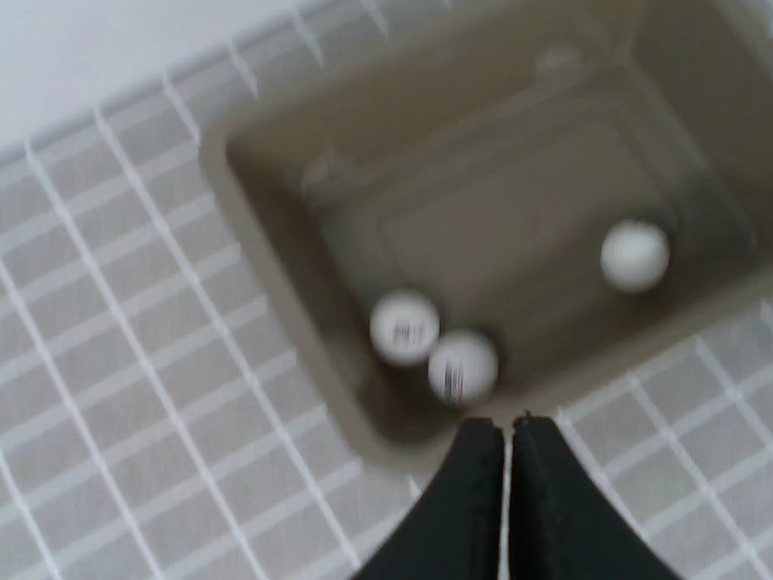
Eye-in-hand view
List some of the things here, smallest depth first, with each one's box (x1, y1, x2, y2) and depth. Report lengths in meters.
- white ball: [428, 330, 499, 406], 0.433 m
- white ball: [370, 290, 440, 366], 0.445 m
- white ball: [600, 220, 671, 294], 0.460 m

